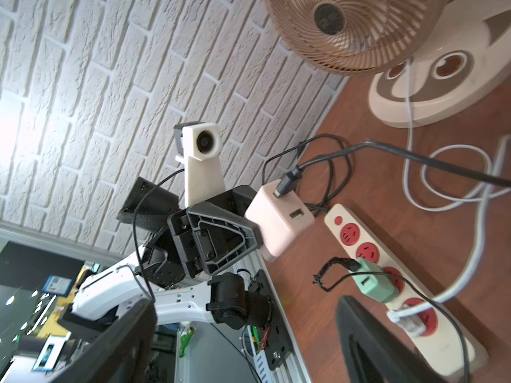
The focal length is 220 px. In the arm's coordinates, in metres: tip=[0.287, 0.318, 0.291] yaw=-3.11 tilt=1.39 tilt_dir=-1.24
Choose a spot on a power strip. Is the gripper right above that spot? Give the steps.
Power strip: pixel (439, 346)
Spot straight below the gripper: (501, 366)
Error right in the picture ≈ -0.033 m
Error up in the picture ≈ 0.016 m
Picture right, in the arm's axes = (cos(yaw), sin(yaw)) = (cos(-3.11), sin(-3.11)) = (-1.000, -0.032)
Picture up, in the arm's axes = (-sin(yaw), cos(yaw)) = (0.032, -1.000)
Move = error right * picture right + error up * picture up = -0.033 * (-1.000, -0.032) + 0.016 * (0.032, -1.000) = (0.034, -0.015) m
Target = tip + move = (0.287, 0.318) + (0.034, -0.015) = (0.321, 0.303) m
Distance to move = sqrt(0.034^2 + (-0.015)^2) = 0.037 m
Lined up (within 0.02 m)? 0.037 >= 0.02, so no
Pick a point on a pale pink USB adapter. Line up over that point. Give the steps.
Pale pink USB adapter: pixel (281, 216)
Spot straight below the gripper: (501, 366)
Error right in the picture ≈ -0.011 m
Error up in the picture ≈ 0.069 m
Picture right, in the arm's axes = (cos(yaw), sin(yaw)) = (cos(-3.11), sin(-3.11)) = (-1.000, -0.032)
Picture up, in the arm's axes = (-sin(yaw), cos(yaw)) = (0.032, -1.000)
Move = error right * picture right + error up * picture up = -0.011 * (-1.000, -0.032) + 0.069 * (0.032, -1.000) = (0.013, -0.069) m
Target = tip + move = (0.287, 0.318) + (0.013, -0.069) = (0.300, 0.249) m
Distance to move = sqrt(0.013^2 + (-0.069)^2) = 0.070 m
Lined up before the move (within 0.02 m)? 0.070 >= 0.02, so no
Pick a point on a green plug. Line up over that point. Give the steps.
Green plug: pixel (375, 286)
Spot straight below the gripper: (501, 366)
Error right in the picture ≈ -0.051 m
Error up in the picture ≈ 0.069 m
Picture right, in the arm's axes = (cos(yaw), sin(yaw)) = (cos(-3.11), sin(-3.11)) = (-1.000, -0.032)
Picture up, in the arm's axes = (-sin(yaw), cos(yaw)) = (0.032, -1.000)
Move = error right * picture right + error up * picture up = -0.051 * (-1.000, -0.032) + 0.069 * (0.032, -1.000) = (0.053, -0.067) m
Target = tip + move = (0.287, 0.318) + (0.053, -0.067) = (0.340, 0.251) m
Distance to move = sqrt(0.053^2 + (-0.067)^2) = 0.085 m
Lined up before the move (within 0.02 m)? 0.085 >= 0.02, so no
